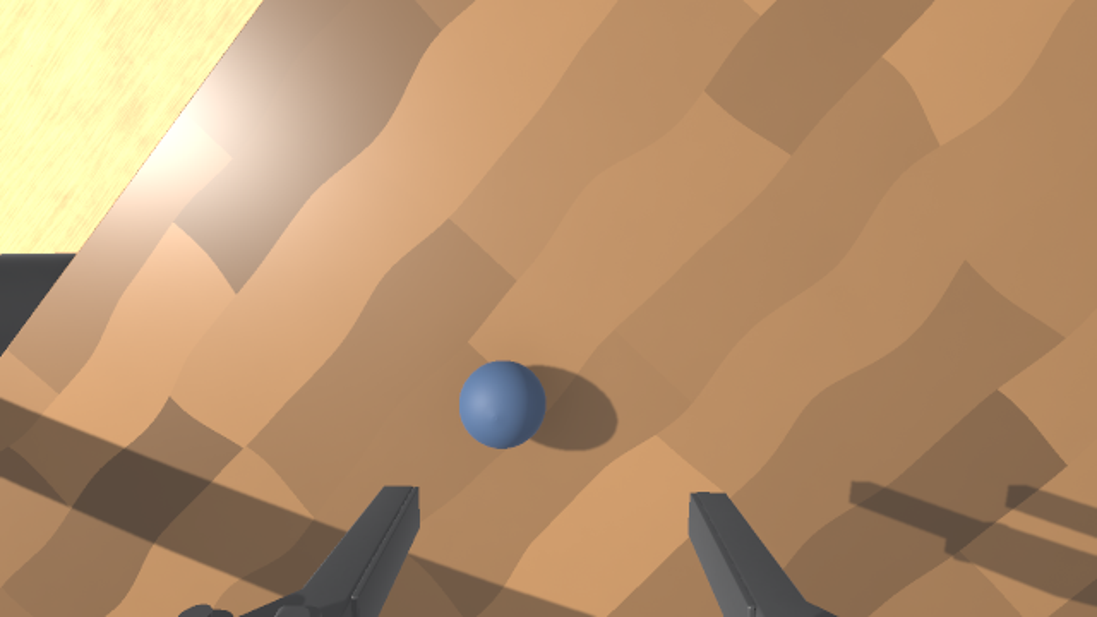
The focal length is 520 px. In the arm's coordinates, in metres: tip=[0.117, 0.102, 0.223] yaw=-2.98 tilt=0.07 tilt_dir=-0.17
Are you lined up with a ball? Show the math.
Ball: at (503, 405)
Where the gripper would land: (573, 367)
Error right in the image ~ -0.031 m
Error up in the image ~ -0.008 m
Image right, in the arm's axes = (cos(yaw), sin(yaw)) = (cos(-2.98), sin(-2.98)) = (-0.987, -0.161)
Image up, in the arm's axes = (-sin(yaw), cos(yaw)) = (0.161, -0.987)
Move = error right * image right + error up * image up = -0.031 * (-0.987, -0.161) + (-0.008) * (0.161, -0.987) = (0.029, 0.013) m
Goal = tip + move = (0.117, 0.102) + (0.029, 0.013) = (0.146, 0.115) m
Length of the move = sqrt(0.029**2 + 0.013**2) = 0.032 m
Lined up (within 0.02 m)? 0.032 >= 0.02, so no
